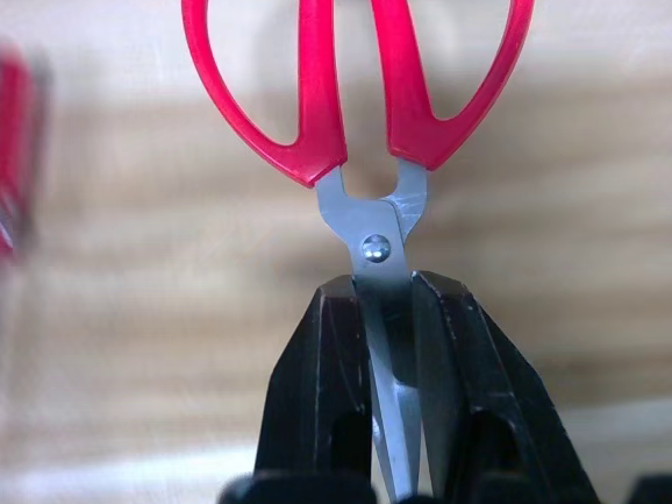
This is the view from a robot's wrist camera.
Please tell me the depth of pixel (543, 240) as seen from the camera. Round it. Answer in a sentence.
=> That's 15 cm.
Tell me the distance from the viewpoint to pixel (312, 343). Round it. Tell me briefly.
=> Roughly 7 cm from the viewpoint.
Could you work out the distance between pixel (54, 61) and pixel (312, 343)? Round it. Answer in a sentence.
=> The distance is about 18 cm.
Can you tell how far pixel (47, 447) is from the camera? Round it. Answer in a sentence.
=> That's 14 cm.
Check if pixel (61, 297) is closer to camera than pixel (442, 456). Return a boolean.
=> False
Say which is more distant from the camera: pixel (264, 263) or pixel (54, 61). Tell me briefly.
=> pixel (54, 61)
